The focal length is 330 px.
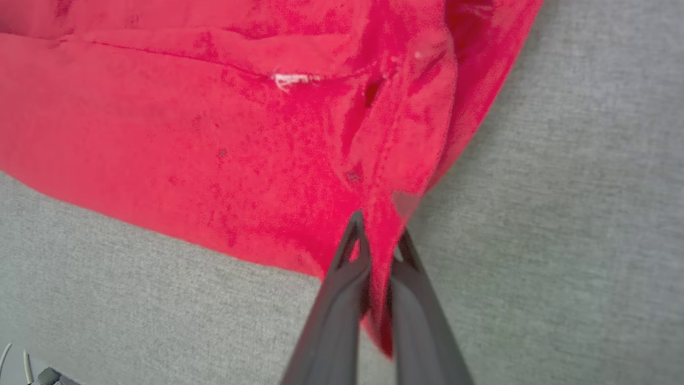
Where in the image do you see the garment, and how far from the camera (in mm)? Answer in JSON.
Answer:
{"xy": [209, 128], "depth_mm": 153}

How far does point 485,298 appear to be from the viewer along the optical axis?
0.117 meters

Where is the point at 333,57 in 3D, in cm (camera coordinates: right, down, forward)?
(-0.3, -5.2, 12.7)

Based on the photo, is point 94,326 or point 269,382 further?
point 94,326

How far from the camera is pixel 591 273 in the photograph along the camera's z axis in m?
0.106

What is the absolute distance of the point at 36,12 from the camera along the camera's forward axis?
19.6cm

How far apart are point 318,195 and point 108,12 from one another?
0.155 m

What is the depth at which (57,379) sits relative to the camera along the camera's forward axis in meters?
0.468

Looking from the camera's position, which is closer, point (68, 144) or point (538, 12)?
point (538, 12)

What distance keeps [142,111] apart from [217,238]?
7.1 cm

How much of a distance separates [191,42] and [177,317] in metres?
0.129

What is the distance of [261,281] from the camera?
0.147 metres

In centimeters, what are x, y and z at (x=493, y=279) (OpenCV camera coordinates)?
(5.6, 3.2, 11.6)

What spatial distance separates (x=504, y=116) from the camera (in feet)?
0.385

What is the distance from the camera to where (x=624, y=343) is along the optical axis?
102 millimetres

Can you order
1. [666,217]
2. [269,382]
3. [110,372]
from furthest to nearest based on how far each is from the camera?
[110,372], [269,382], [666,217]

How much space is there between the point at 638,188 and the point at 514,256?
0.048m

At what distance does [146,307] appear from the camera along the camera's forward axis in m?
0.170
